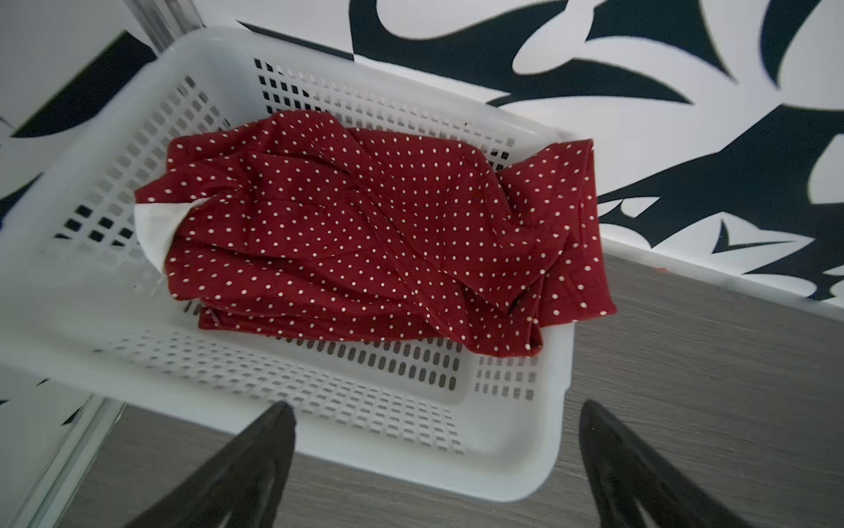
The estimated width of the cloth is 0.190 meters.
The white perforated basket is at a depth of 0.228 meters.
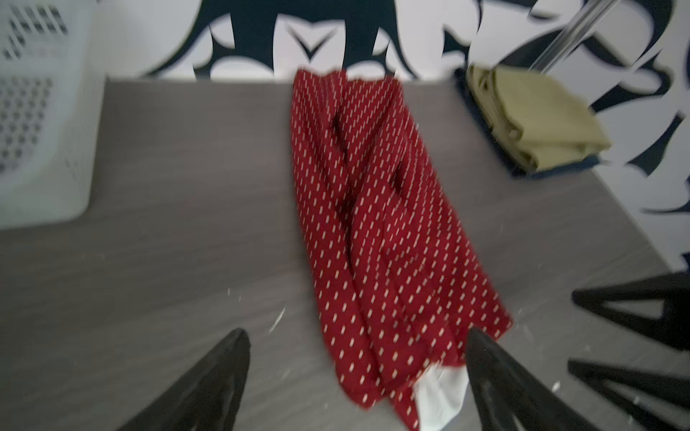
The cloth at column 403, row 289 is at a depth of 0.239 meters.
